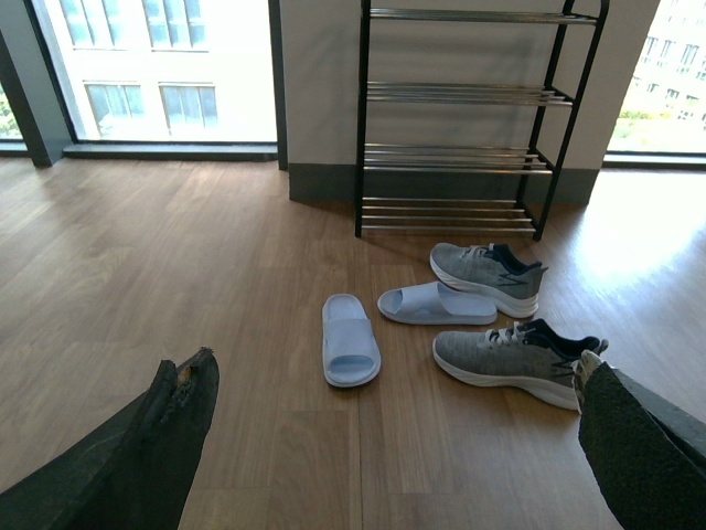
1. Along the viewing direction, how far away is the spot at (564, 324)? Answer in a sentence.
As far as I can tell, the spot at (564, 324) is 88.7 centimetres from the camera.
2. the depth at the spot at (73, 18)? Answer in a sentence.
The estimated depth of the spot at (73, 18) from the camera is 169.8 centimetres.
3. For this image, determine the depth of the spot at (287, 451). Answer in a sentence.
The range from the camera to the spot at (287, 451) is 64.1 centimetres.
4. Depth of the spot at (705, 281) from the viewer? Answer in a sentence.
The camera sees the spot at (705, 281) at a depth of 101.2 centimetres.
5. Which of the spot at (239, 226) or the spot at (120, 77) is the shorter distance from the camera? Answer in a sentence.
Out of the spot at (239, 226) and the spot at (120, 77), closest to the camera is the spot at (239, 226).
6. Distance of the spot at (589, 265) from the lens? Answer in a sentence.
From the viewpoint of this photo, the spot at (589, 265) is 106.8 centimetres away.
